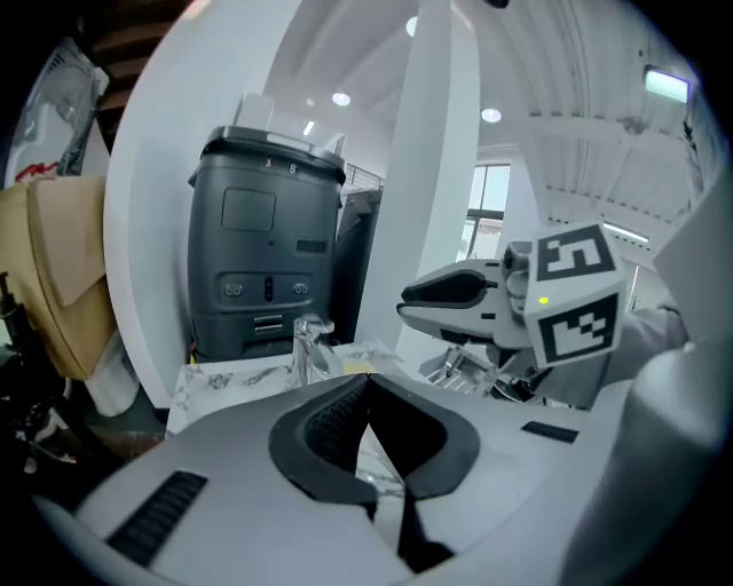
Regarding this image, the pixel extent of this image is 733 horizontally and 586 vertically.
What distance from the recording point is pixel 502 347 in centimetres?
10.4

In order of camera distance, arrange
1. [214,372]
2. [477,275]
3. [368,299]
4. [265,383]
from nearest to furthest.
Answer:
[477,275] → [214,372] → [265,383] → [368,299]

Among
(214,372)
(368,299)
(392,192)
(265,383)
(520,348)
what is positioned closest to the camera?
(520,348)

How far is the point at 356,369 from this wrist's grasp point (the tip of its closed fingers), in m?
0.328

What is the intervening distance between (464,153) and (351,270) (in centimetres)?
78.6

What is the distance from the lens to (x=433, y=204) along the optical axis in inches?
17.43

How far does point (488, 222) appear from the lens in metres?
4.560

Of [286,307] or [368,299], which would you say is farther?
[368,299]

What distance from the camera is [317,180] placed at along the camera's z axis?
1.817 feet

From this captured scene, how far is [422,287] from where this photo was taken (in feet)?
0.623

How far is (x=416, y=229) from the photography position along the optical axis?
1.626ft

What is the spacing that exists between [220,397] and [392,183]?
2.553ft

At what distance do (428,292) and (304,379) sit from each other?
26.1cm

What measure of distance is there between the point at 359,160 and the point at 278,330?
521.5 cm

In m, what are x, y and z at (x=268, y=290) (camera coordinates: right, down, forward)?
(-0.339, -0.002, 0.566)

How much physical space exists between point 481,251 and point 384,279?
221.22 inches

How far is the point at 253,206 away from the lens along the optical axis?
17.98 inches

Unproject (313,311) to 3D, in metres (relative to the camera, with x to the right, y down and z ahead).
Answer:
(-0.216, 0.089, 0.709)

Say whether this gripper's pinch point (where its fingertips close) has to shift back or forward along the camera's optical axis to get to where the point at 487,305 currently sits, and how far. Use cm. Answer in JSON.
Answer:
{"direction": "forward", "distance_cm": 2.0}

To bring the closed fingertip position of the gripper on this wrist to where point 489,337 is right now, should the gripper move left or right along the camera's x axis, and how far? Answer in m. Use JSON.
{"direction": "right", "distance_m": 0.089}

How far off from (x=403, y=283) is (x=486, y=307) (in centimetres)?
41.1

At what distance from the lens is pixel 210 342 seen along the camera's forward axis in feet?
1.615

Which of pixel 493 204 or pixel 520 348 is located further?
pixel 493 204

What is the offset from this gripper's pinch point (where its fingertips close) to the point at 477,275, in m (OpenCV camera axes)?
(0.106, -0.069, 0.047)

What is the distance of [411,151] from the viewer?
19.22 inches

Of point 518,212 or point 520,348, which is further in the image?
point 518,212

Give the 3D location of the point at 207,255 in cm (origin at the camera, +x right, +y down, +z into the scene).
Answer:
(-49.3, -11.1, 43.0)
